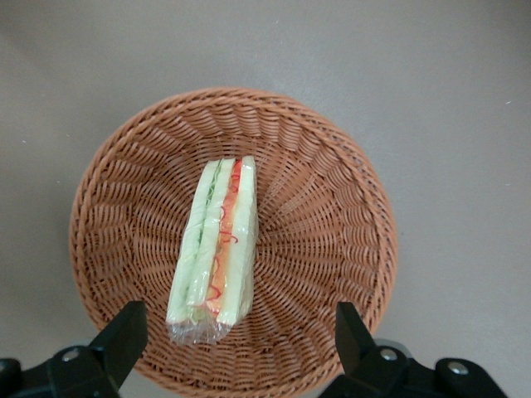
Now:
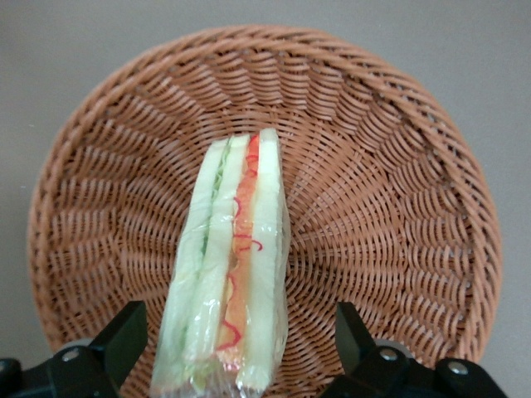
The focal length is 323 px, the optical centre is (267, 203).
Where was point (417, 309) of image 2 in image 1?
[346, 289]
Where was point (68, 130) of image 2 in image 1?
[105, 148]
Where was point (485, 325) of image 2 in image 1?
[384, 301]
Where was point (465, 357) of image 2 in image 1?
[369, 321]
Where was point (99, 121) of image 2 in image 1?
[128, 144]
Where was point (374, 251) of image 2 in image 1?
[319, 247]
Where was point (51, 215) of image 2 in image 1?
[88, 207]
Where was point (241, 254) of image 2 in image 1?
[224, 245]
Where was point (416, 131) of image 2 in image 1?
[347, 168]
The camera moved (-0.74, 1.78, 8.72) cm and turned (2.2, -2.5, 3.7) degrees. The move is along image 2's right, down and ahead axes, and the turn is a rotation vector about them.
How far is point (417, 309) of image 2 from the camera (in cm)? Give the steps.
In image 1: (346, 289)
Lens distortion: small
Without the rotation = (346, 289) rotated by (-2.2, 2.5, -3.7) degrees = (368, 298)
Parallax in x = 368 − 417 = -49 px
Pixels from centre = 368 − 267 = 101 px
Depth = (focal length × move right − pixels from centre × move ahead) / parallax = (323 × (-0.74) − 101 × 8.72) / (-49) = (-239.02 − 880.72) / (-49) = -1119.74 / (-49) = 22.9 cm
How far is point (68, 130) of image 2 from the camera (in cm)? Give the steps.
In image 1: (105, 148)
Lens distortion: small
Without the rotation = (105, 148) rotated by (-2.2, 2.5, -3.7) degrees = (120, 172)
Parallax in x = 120 − 68 = 52 px
Pixels from centre = 120 − 267 = -147 px
Depth = (focal length × move right − pixels from centre × move ahead) / parallax = (323 × (-0.74) − (-147) × 8.72) / 52 = (-239.02 − (-1281.84)) / 52 = 1042.82 / 52 = 20.1 cm
